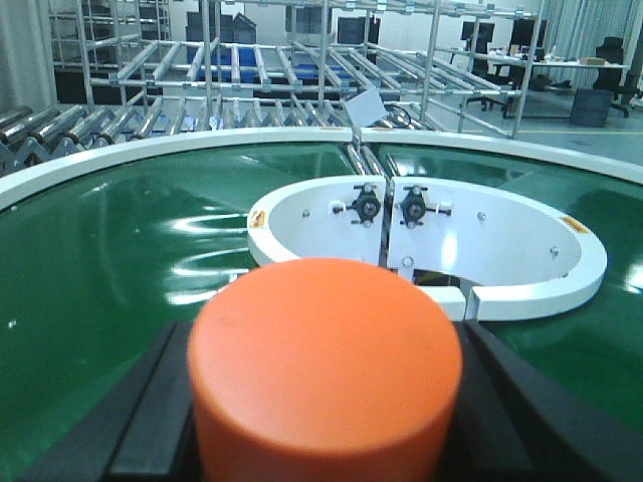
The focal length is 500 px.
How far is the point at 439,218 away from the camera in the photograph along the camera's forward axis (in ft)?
3.776

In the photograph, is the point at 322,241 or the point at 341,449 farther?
the point at 322,241

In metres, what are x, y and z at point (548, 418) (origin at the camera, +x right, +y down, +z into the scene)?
(0.037, 0.032, 0.082)

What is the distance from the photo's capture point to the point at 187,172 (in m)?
1.245

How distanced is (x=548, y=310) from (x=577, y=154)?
93.7 centimetres

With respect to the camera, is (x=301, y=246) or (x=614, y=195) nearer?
(x=301, y=246)

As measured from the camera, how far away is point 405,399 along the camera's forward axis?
79 mm

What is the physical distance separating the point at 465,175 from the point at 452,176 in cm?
4.2

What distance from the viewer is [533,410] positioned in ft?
0.277

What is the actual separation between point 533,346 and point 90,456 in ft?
2.168

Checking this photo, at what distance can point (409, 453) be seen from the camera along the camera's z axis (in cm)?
7.5

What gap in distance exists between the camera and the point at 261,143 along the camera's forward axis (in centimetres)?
154.4

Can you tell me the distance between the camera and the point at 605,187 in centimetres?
129.6

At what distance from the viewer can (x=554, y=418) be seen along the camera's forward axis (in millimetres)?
82

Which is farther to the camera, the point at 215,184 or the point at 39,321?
the point at 215,184

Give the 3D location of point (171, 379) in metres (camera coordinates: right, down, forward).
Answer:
(-0.029, 0.030, 0.097)

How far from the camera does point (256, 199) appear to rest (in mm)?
1090

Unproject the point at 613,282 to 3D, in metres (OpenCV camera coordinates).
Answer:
(0.477, 0.096, 0.818)

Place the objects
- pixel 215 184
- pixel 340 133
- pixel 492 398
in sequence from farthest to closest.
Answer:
pixel 340 133, pixel 215 184, pixel 492 398

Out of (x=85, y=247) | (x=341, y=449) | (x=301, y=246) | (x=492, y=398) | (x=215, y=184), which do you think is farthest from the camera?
(x=215, y=184)

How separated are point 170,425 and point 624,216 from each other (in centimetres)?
123.6

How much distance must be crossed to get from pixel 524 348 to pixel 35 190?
3.189 ft

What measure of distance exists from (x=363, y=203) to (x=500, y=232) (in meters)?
0.305
